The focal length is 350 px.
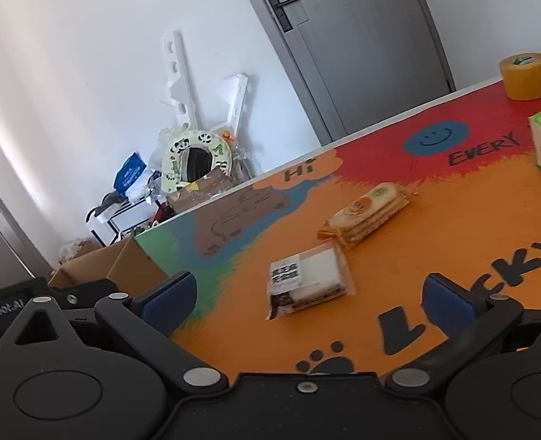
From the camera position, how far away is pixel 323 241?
0.382 meters

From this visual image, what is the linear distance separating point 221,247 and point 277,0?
1.621 m

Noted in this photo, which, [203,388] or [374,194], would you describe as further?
[374,194]

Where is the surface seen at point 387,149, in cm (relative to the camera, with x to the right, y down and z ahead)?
(16.4, -9.8, 47.5)

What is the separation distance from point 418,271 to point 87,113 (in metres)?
2.268

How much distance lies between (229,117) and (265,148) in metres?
0.302

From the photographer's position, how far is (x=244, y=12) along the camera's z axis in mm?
1645

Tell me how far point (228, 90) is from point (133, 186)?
2.749 feet

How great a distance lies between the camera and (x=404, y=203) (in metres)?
0.348

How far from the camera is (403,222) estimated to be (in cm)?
33.7

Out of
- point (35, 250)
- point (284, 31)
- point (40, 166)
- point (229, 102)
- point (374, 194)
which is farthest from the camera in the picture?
point (35, 250)

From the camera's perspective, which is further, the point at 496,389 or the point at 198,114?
the point at 198,114

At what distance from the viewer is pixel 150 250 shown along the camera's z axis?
60.7 cm

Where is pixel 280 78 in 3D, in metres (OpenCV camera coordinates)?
(0.042, -0.761, 1.825)

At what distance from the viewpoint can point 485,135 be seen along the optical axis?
37.4 cm

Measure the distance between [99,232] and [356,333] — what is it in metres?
2.352

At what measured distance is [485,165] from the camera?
1.091ft

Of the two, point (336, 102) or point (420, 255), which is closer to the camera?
point (420, 255)

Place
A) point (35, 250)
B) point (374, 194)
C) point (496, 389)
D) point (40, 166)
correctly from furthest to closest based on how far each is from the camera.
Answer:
point (35, 250), point (40, 166), point (374, 194), point (496, 389)

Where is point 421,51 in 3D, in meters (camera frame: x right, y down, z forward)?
(0.818, -0.921, 1.673)

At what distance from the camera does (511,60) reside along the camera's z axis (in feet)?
1.326

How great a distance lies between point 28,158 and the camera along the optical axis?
2203 millimetres

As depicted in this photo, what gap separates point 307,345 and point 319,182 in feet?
0.884
